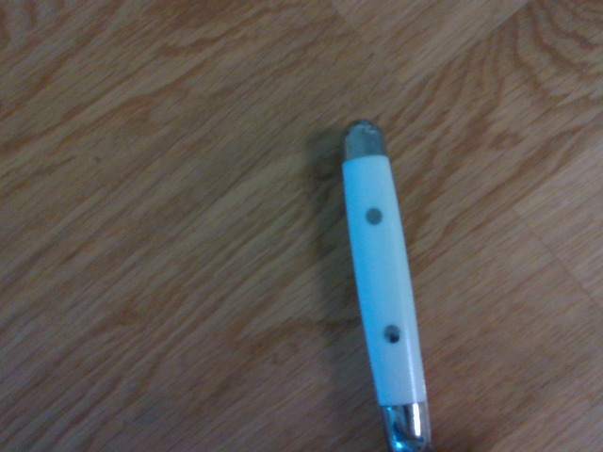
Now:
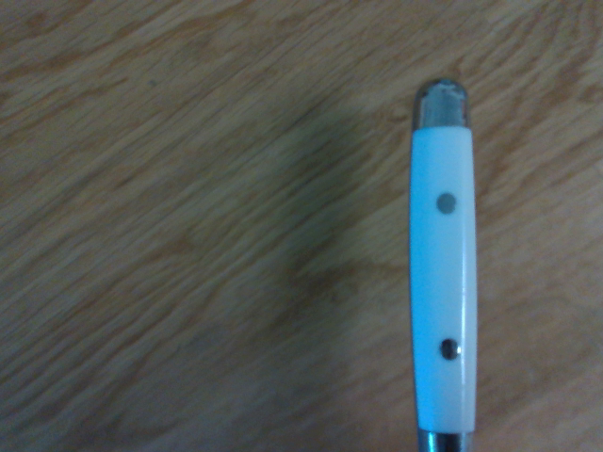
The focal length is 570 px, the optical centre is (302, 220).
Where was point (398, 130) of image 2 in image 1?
[325, 187]
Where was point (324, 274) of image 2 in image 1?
[263, 333]
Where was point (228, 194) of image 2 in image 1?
[167, 262]
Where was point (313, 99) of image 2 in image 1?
[243, 166]
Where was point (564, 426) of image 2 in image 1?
out of view
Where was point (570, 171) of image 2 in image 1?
[489, 217]
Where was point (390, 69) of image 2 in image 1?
[313, 133]
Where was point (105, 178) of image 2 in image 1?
[51, 256]
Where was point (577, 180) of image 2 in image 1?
[496, 225]
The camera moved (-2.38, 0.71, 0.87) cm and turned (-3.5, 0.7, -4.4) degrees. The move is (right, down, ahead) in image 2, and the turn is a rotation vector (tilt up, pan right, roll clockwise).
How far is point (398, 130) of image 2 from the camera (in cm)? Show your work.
Same point in image 1: (325, 187)
Lens distortion: small
Without the rotation = (325, 187) rotated by (3.5, -0.7, 4.4) degrees = (322, 154)
Shift in x = 322 - 398 = -76 px
Pixels from centre = 322 - 302 = 20 px
Depth = (focal length * move right - pixels from centre * move ahead) / shift = (570 * (-2.38) - 20 * 0.87) / (-76) = (-1356.6 - 17.4) / (-76) = -1374 / (-76) = 18.1 cm
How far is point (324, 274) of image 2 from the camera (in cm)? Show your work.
Same point in image 1: (263, 333)
Lens distortion: small
Without the rotation = (263, 333) rotated by (3.5, -0.7, 4.4) degrees = (249, 294)
Shift in x = 249 - 324 = -75 px
Pixels from centre = 249 - 302 = -53 px
Depth = (focal length * move right - pixels from centre * move ahead) / shift = (570 * (-2.38) - (-53) * 0.87) / (-75) = (-1356.6 - (-46.11)) / (-75) = -1310.49 / (-75) = 17.5 cm
